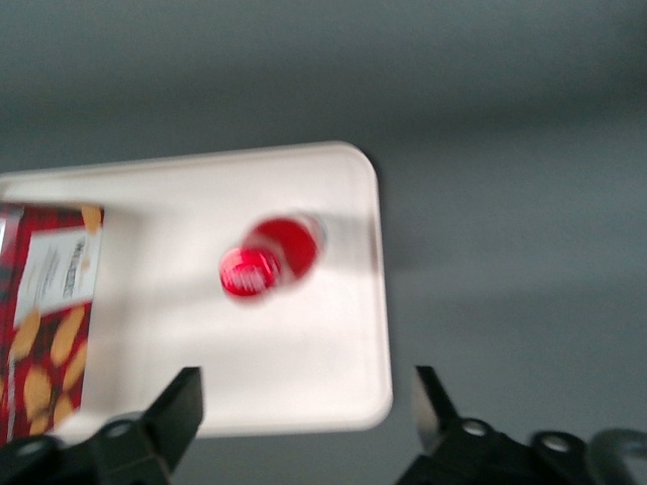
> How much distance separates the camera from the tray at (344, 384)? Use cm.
38.2 cm
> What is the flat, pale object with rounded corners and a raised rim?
It is a white tray.
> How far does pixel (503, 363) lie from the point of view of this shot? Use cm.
37.6 cm
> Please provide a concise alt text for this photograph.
A bottle with a red cap and a red patterned package rest on a white tray, with black gripper fingers visible below.
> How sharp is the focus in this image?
Somewhat blurry overall.
